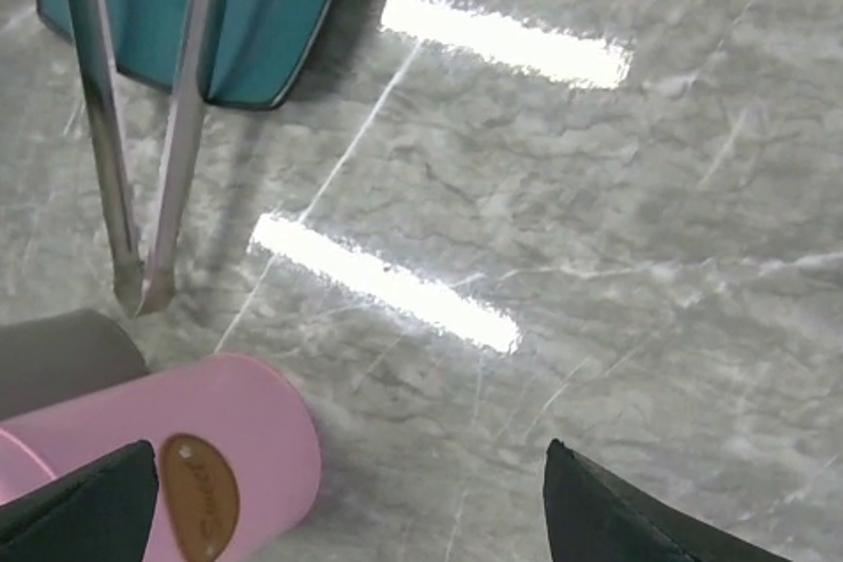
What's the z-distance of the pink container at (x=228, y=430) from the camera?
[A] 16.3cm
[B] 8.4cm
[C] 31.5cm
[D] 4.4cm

[C] 31.5cm

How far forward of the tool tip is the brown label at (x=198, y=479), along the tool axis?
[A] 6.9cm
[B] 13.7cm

[A] 6.9cm

